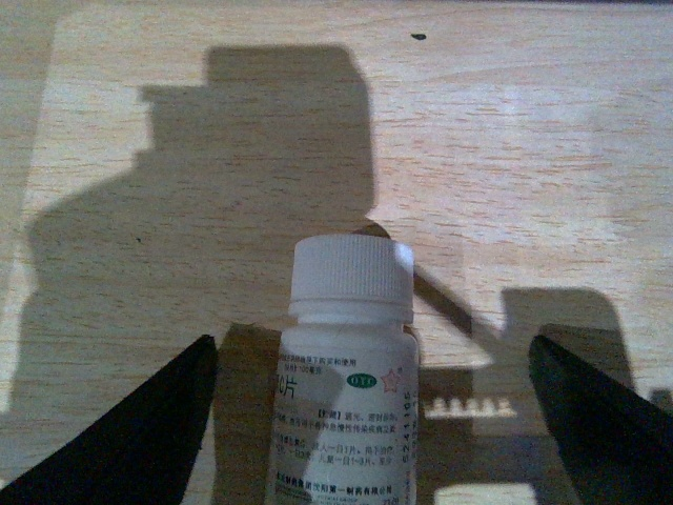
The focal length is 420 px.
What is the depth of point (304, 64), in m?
0.118
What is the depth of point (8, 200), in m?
0.111
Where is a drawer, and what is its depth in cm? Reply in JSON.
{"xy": [504, 158], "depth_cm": 11.0}
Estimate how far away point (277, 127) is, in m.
0.114
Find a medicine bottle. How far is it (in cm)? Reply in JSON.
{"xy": [347, 368], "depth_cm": 7.6}
